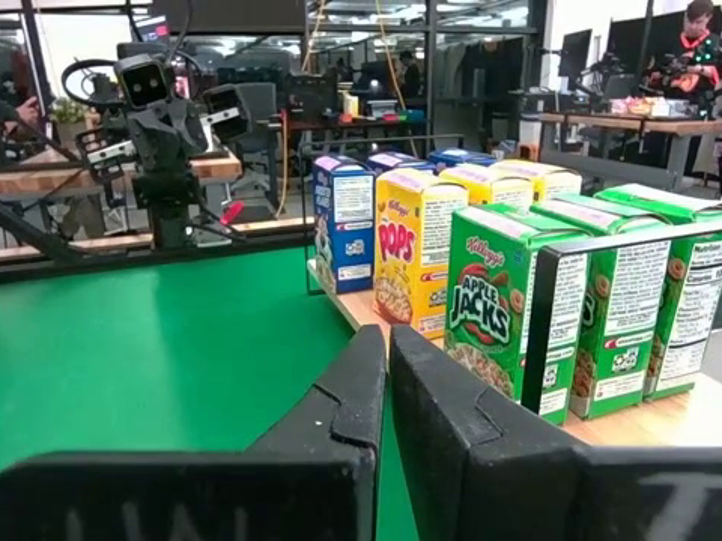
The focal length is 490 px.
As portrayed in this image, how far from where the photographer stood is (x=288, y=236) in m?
0.804

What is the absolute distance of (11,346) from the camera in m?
0.480

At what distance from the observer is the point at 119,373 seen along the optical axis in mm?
428

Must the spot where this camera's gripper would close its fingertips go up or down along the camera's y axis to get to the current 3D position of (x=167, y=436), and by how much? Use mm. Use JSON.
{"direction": "down", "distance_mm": 102}

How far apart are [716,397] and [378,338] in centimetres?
31.9

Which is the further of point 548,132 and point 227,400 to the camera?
point 548,132

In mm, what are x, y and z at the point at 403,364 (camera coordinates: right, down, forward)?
(8, 17, 87)

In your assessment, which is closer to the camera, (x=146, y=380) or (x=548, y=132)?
(x=146, y=380)

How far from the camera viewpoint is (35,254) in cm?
72.0

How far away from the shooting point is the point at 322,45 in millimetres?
4599

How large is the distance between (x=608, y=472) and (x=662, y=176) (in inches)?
142.27

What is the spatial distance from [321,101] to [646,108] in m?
2.723

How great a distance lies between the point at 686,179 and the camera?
3.431 meters

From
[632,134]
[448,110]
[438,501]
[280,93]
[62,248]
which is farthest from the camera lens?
[448,110]

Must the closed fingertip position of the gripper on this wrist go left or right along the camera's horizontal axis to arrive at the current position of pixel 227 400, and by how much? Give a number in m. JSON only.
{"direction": "left", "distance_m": 0.115}

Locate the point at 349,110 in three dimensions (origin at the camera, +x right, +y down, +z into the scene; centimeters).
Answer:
(-11.6, -156.8, 475.5)

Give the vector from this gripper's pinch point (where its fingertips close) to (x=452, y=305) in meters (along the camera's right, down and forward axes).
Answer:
(0.050, 0.004, 0.205)

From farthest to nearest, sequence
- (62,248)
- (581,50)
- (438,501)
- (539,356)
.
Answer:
(581,50), (62,248), (539,356), (438,501)

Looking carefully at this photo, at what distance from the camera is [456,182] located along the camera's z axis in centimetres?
39.4

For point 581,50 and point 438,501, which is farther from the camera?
point 581,50

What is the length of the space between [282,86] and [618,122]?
287.3 centimetres

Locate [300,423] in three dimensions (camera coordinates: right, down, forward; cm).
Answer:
(-0.8, 2.0, 6.3)

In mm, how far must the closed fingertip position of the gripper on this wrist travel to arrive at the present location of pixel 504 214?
192

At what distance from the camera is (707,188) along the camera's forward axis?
3550 mm

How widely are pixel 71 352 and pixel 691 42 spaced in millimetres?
4078

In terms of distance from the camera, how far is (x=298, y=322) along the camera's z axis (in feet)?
1.703

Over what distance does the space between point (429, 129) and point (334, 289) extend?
15.220 ft
